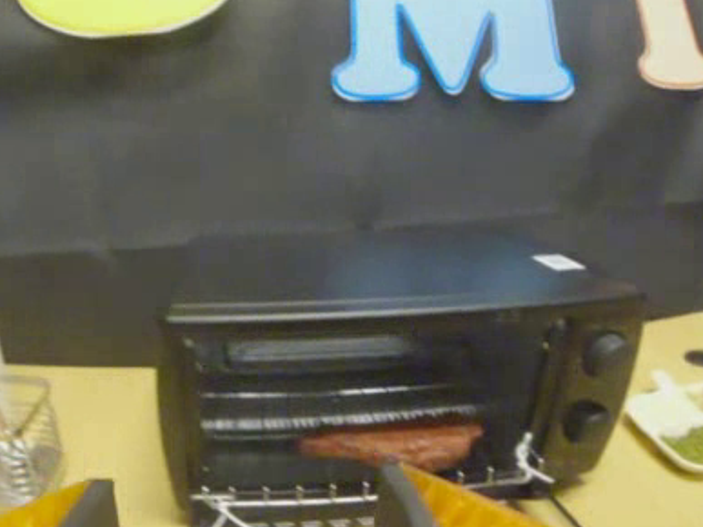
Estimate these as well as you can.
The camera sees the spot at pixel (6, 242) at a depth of 64 cm.
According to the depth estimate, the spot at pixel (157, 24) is 63 cm from the camera.
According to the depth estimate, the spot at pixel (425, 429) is 46 cm from the camera.
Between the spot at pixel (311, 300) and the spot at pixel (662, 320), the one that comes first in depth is the spot at pixel (311, 300).
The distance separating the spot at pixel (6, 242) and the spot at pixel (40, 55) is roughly 28 cm.
